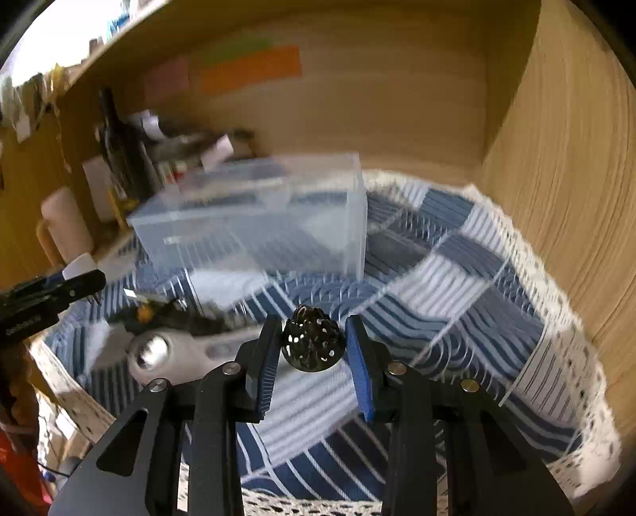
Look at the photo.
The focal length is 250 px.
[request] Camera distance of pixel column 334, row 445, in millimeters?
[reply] Roughly 106 mm
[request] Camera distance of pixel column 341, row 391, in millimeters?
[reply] Roughly 139 mm
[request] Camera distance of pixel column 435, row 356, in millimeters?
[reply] Roughly 144 mm
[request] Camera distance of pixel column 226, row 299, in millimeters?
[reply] Roughly 216 mm
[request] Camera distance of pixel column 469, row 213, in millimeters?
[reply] Roughly 274 mm
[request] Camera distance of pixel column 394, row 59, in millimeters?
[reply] Roughly 271 mm
